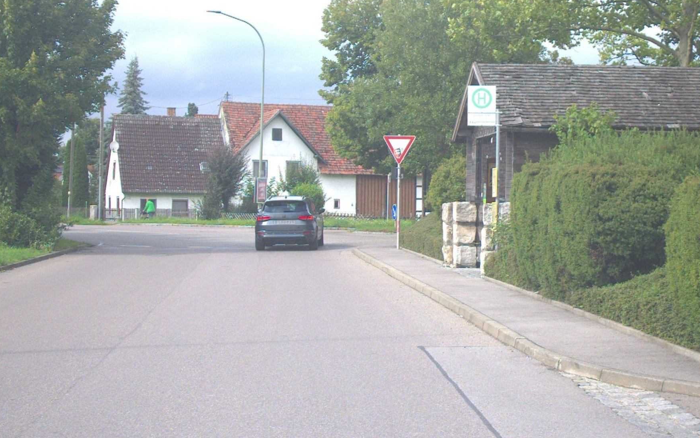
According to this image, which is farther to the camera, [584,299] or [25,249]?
[25,249]

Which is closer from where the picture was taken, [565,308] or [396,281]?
[565,308]

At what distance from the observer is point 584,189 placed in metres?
16.1

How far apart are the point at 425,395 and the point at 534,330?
4.30 metres

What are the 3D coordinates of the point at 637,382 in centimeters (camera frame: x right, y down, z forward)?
(230, 130, 1097)

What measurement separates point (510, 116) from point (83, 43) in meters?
19.8

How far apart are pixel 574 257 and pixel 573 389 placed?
220 inches

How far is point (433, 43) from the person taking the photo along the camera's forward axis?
36252mm

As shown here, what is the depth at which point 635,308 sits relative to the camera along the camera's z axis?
14.0 metres

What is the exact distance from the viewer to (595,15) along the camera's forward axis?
107ft

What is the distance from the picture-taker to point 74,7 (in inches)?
1488

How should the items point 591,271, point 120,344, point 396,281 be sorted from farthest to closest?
point 396,281
point 591,271
point 120,344

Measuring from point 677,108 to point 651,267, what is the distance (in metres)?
8.57

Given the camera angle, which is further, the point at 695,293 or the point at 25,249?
the point at 25,249

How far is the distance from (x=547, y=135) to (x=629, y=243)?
27.2 feet

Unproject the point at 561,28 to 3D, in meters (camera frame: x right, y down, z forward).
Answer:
(4.96, -4.44, 32.06)

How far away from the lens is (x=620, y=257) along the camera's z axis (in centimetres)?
1544

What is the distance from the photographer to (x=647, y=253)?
49.9 ft

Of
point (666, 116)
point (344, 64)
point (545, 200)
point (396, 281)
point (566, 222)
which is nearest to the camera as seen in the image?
point (566, 222)

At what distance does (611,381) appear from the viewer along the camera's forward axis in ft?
37.0

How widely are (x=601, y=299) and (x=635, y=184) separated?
4.50 feet

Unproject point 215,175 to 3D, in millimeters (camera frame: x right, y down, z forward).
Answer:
(-7563, -2429, 76822)

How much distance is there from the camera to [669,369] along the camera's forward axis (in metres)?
11.5
